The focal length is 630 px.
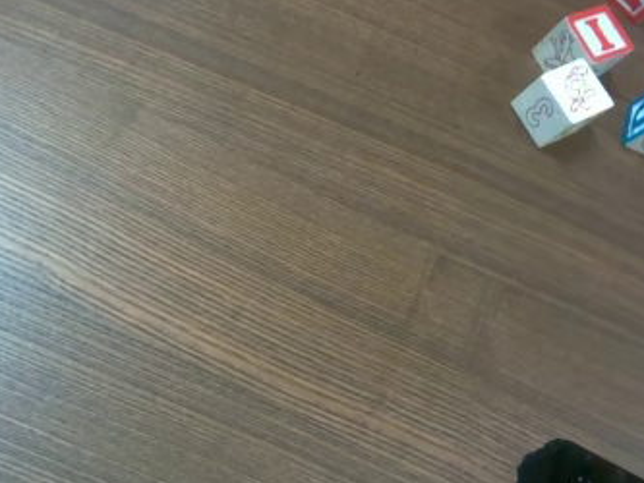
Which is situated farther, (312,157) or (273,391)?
(312,157)

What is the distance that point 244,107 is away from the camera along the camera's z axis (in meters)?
0.314

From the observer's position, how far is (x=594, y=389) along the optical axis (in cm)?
32.1

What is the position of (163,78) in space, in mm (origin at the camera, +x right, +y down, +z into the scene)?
(-79, -81, 305)

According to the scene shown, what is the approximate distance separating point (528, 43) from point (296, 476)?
0.273 metres

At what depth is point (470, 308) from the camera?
315mm

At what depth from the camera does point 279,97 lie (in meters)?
0.321

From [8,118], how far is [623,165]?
1.061 ft

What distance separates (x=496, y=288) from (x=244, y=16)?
0.190m

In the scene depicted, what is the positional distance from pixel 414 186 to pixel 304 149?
0.059 metres

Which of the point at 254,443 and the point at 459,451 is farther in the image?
the point at 459,451

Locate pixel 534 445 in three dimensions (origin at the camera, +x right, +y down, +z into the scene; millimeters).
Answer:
(97, 94, 303)

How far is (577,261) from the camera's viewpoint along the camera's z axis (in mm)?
341

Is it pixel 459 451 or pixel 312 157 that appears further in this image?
pixel 312 157

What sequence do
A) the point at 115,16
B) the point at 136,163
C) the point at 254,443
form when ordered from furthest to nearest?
1. the point at 115,16
2. the point at 136,163
3. the point at 254,443

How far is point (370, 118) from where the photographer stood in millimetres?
333

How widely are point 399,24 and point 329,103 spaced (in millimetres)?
69

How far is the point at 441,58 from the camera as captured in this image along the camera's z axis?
35.8 cm

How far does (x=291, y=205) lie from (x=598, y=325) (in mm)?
166

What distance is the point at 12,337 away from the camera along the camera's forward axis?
247mm

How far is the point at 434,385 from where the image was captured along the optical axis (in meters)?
0.297

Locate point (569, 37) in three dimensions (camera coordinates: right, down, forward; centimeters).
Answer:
(12.9, -10.7, 35.3)

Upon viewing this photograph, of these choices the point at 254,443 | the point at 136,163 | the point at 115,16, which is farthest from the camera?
the point at 115,16
